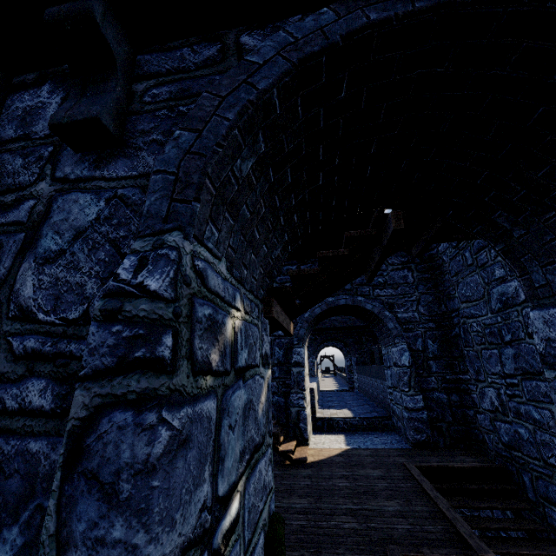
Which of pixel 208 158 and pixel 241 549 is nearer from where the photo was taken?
pixel 208 158

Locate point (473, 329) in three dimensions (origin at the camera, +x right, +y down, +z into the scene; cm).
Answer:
(494, 130, 701)

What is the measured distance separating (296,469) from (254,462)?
5.21 m

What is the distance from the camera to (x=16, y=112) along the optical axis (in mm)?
1937

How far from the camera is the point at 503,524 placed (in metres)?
5.02

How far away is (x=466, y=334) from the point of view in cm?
736

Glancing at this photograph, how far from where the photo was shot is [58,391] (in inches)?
50.4

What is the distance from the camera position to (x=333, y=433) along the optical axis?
9.66 meters

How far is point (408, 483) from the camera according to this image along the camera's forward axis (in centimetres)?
544

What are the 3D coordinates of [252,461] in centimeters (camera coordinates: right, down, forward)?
(-19, 139, 210)

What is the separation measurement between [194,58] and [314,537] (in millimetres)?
5503

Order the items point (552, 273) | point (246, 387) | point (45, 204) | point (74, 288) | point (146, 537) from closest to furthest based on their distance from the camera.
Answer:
point (146, 537)
point (74, 288)
point (45, 204)
point (246, 387)
point (552, 273)

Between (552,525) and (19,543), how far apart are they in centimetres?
784

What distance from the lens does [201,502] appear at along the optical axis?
1242 millimetres

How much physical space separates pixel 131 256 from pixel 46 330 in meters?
0.60

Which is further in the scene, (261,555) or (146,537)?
(261,555)

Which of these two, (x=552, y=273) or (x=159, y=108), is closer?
(x=159, y=108)

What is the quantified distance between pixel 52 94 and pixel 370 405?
14112 millimetres

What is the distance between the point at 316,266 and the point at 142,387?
8863mm

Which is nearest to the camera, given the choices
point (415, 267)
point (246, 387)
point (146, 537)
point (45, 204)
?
point (146, 537)

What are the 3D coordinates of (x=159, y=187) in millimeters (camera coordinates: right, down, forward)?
(-620, -475, 1453)

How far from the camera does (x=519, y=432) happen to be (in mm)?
5625

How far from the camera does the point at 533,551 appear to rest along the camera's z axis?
15.0ft
